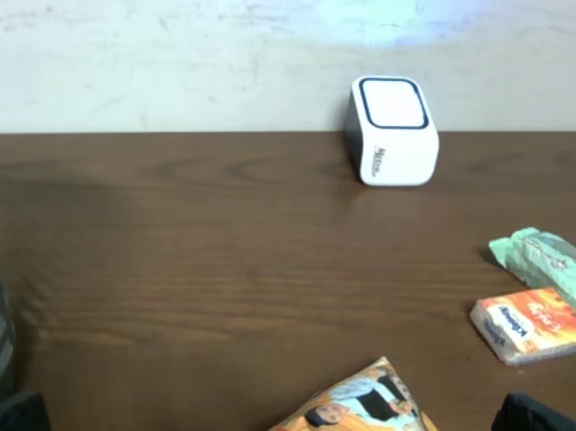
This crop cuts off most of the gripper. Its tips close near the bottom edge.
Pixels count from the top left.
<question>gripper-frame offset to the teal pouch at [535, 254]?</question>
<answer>Right 0.239 m, down 0.107 m and forward 0.300 m.</answer>
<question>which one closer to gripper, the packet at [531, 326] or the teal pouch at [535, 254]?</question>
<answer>The packet.</answer>
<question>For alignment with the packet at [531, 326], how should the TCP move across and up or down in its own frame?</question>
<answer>Right 0.201 m and down 0.131 m.</answer>
